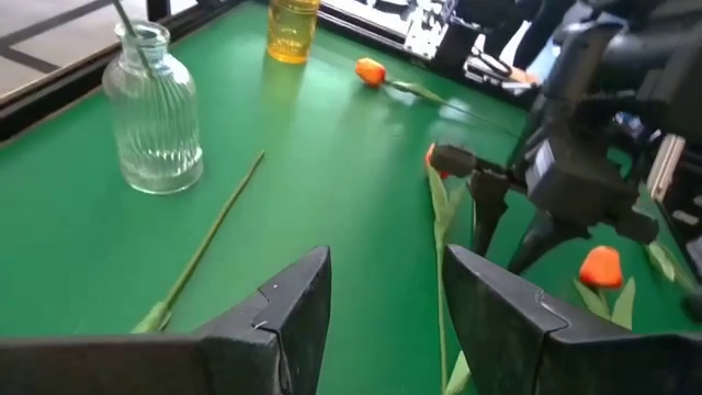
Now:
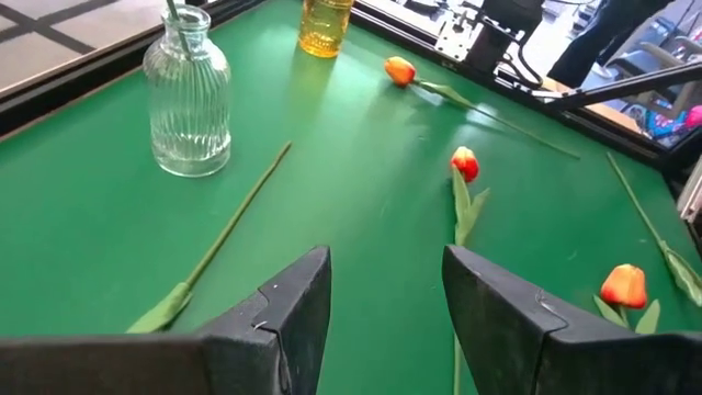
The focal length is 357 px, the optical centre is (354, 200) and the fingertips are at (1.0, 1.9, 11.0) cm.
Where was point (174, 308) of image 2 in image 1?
[154, 328]
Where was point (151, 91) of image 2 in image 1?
[114, 110]
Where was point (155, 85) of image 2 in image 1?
[117, 104]
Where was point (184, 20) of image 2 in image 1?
[142, 36]
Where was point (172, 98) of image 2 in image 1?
[136, 116]
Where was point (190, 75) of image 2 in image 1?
[152, 91]
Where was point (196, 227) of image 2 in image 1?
[172, 244]
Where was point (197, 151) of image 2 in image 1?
[168, 168]
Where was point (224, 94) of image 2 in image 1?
[190, 108]
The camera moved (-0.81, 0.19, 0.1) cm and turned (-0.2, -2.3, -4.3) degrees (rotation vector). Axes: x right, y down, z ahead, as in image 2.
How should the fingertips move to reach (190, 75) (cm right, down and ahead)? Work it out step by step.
In image 1: (152, 91)
Lens distortion: small, but the point shifts too little to triangulate reliably
Depth by eye ~ 24.8 cm
Right of the camera ~ -11.5 cm
Down from the camera ~ -8.8 cm
Offset = (right, down, depth) - fingertips = (-11.5, -8.8, 24.8) - (1.0, 1.9, 11.0) = (-12.5, -10.7, 13.8) cm
Would closing now pinch that exact spot? no
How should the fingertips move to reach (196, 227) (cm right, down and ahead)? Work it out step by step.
In image 1: (172, 244)
Lens distortion: small
Without the rotation = (172, 244) rotated by (0.2, 2.3, 4.3) degrees = (187, 229)
Parallax in x = 187 - 196 = -9 px, too small to triangulate
Depth by eye ~ 28.0 cm
Right of the camera = (x - centre x) * depth / focal length = (196 - 354) * 28.0 / 357 = -12.4 cm
Down from the camera = (y - centre y) * depth / focal length = (227 - 200) * 28.0 / 357 = 2.1 cm
Offset = (right, down, depth) - fingertips = (-12.4, 2.1, 28.0) - (1.0, 1.9, 11.0) = (-13.4, 0.2, 17.0) cm
Would closing now pinch that exact spot? no
